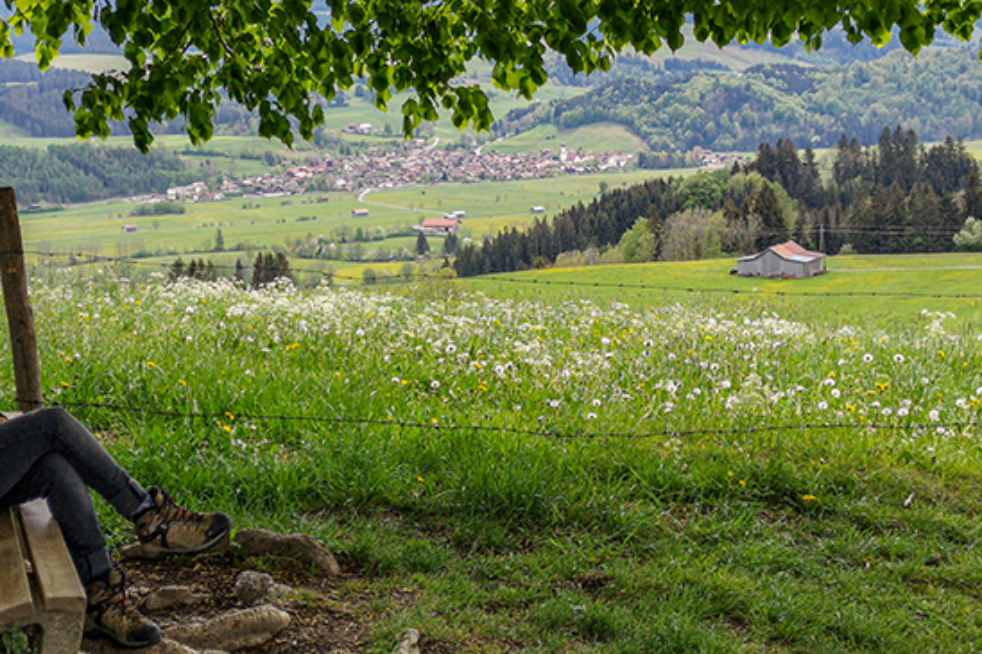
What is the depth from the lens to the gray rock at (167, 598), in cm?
552.7
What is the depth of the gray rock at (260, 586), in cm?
571.7
